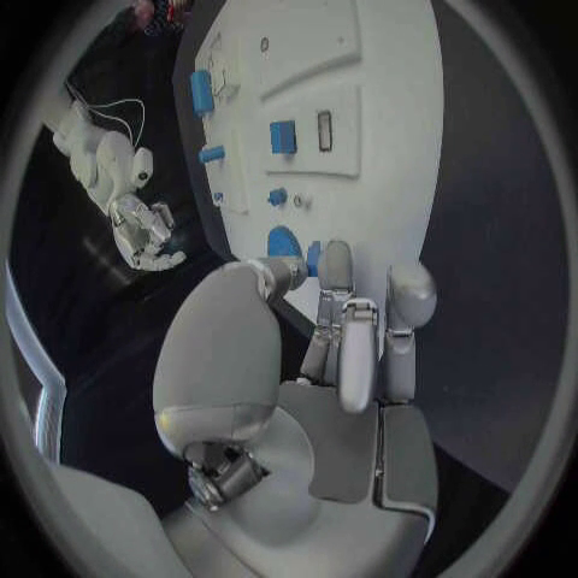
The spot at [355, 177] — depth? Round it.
About 11 centimeters.
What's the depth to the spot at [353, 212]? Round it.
About 12 centimeters.
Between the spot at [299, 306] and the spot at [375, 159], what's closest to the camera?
The spot at [375, 159].
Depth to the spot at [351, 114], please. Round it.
About 8 centimeters.
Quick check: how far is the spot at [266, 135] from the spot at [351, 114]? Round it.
About 10 centimeters.
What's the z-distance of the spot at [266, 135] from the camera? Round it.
About 14 centimeters.
